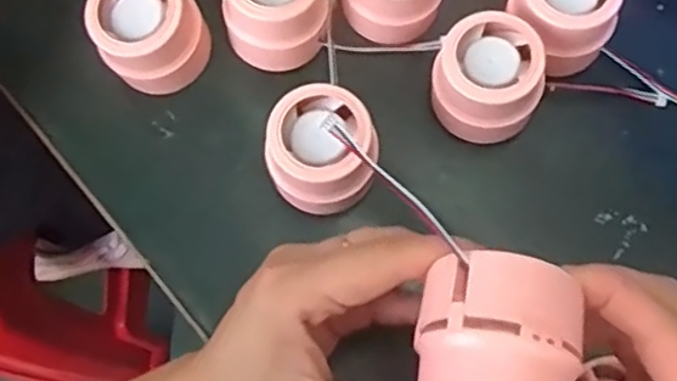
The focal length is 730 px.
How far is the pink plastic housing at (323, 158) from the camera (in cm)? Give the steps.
Opposite edges: (320, 82), (320, 215)
True span: about 6.4 cm
Span in pixels = 215 - 82 = 133 px
Distance = focal length * true span / span in pixels = 730 * 6.4 / 133 = 35.1 cm
